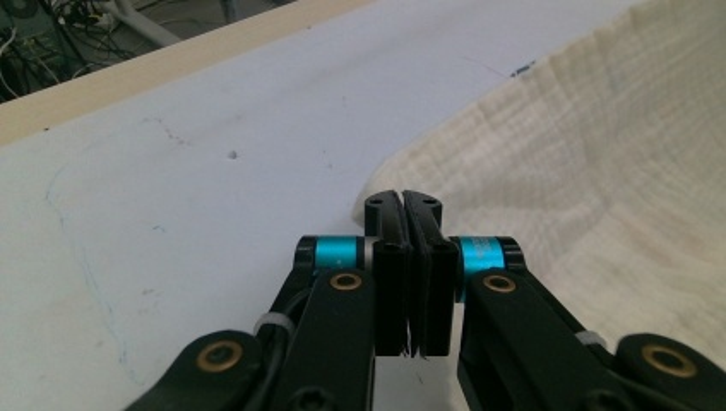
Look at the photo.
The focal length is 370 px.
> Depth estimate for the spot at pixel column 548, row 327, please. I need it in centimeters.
6.1
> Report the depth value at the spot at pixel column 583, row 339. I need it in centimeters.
6.2
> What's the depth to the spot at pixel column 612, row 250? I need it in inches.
7.4
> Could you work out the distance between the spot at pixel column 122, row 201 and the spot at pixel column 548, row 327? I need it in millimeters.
216
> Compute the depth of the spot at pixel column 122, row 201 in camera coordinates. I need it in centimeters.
20.2
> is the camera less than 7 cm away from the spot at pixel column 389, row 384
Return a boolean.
False
